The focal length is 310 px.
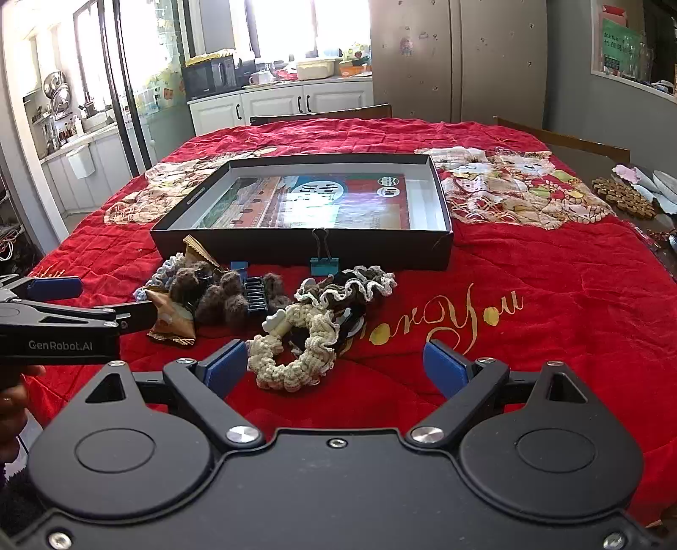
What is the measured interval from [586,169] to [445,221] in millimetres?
538

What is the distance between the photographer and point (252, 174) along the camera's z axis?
0.479 metres

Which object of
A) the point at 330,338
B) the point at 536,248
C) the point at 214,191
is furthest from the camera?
the point at 214,191

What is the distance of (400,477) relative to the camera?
4.5 cm

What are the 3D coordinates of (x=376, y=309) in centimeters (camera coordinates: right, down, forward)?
(3.2, 3.4, 25.1)

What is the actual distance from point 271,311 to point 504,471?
209mm

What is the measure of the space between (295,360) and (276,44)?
2551 millimetres

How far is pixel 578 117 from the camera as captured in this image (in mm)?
991

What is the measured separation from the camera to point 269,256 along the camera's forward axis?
305mm

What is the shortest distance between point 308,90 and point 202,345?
1.941 meters

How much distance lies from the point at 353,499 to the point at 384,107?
0.982 meters

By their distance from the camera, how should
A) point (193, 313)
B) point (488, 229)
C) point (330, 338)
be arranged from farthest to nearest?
1. point (488, 229)
2. point (193, 313)
3. point (330, 338)

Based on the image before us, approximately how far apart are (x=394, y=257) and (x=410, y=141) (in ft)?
1.360

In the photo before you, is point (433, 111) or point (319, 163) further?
point (433, 111)

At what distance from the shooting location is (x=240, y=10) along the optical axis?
1.773 meters

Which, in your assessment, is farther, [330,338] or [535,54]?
[535,54]

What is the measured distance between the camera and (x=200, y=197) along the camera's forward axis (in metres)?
0.412

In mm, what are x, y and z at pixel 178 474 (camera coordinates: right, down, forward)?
(-27, 35, 40)

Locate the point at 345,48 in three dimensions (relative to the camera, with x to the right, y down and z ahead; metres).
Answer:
(0.059, -1.526, 1.827)

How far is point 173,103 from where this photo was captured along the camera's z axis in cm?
194.1

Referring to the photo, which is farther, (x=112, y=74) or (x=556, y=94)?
(x=112, y=74)

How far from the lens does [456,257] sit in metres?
0.296

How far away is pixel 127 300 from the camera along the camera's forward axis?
28.7 centimetres
